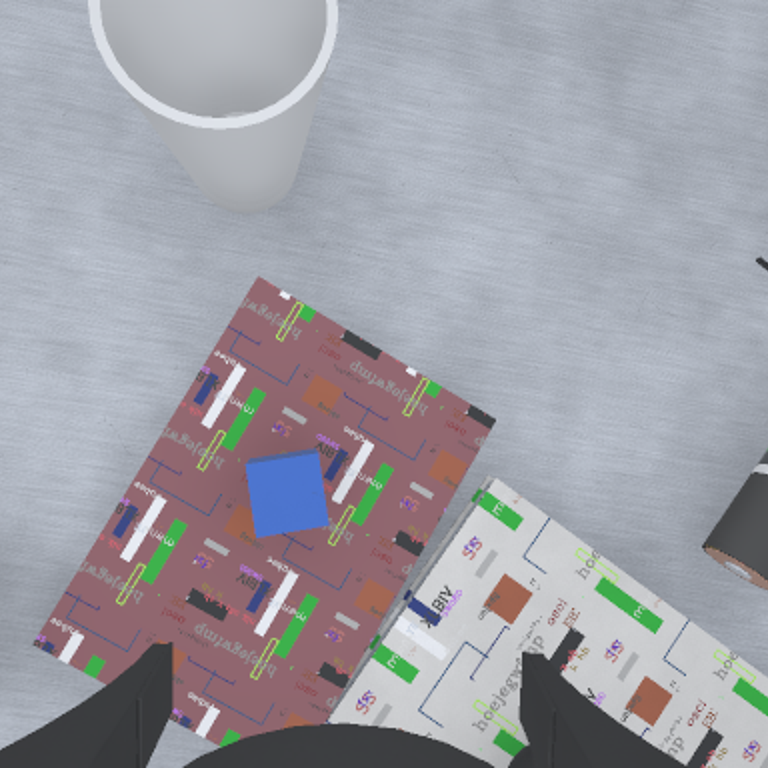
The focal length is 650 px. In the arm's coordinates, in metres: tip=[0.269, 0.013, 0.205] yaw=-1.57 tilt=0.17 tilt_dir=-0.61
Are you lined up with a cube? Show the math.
Cube: at (287, 493)
Spot straight below the gripper: (319, 544)
Error right in the picture ≈ -0.014 m
Error up in the picture ≈ 0.025 m
Picture right, in the arm's axes = (cos(yaw), sin(yaw)) = (cos(-1.57), sin(-1.57)) = (0.001, -1.000)
Picture up, in the arm's axes = (-sin(yaw), cos(yaw)) = (1.000, 0.001)
Move = error right × picture right + error up × picture up = -0.014 × (0.001, -1.000) + 0.025 × (1.000, 0.001) = (0.025, 0.014) m
Goal = tip + move = (0.269, 0.013) + (0.025, 0.014) = (0.294, 0.027) m
Length of the move = √(0.025² + 0.014²) = 0.029 m
Lined up (within 0.02 m)? 0.029 ≥ 0.02, so no
